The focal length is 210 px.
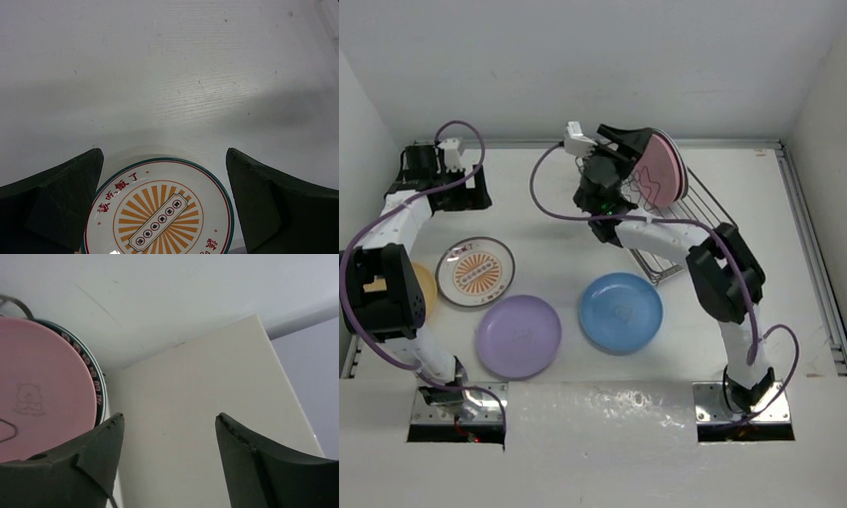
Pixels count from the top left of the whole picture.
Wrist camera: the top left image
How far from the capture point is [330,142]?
31.8 centimetres

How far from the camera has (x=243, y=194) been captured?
0.114 m

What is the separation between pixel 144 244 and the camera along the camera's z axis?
0.917 ft

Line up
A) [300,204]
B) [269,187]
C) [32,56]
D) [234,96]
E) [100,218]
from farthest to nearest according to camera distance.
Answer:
1. [234,96]
2. [100,218]
3. [32,56]
4. [269,187]
5. [300,204]

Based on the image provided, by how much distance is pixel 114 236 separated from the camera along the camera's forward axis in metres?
0.270

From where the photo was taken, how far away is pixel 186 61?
10.45 inches

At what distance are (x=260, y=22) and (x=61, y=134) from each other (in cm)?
29.5

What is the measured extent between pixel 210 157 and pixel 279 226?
0.689 feet

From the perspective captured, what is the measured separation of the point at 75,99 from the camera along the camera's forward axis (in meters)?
0.246

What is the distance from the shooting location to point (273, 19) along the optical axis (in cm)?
28.0

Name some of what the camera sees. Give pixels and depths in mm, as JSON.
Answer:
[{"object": "sunburst plate", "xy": [159, 211], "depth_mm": 278}]

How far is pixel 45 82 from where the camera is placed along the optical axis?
23.8cm

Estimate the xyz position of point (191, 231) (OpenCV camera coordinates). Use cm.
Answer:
(2.8, 14.2, 28.9)

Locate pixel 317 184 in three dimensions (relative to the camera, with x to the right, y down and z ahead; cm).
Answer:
(23.2, 8.5, 32.3)

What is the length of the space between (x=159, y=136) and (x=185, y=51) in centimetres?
11.4

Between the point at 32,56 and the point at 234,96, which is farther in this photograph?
the point at 234,96

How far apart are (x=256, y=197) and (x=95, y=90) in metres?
0.216
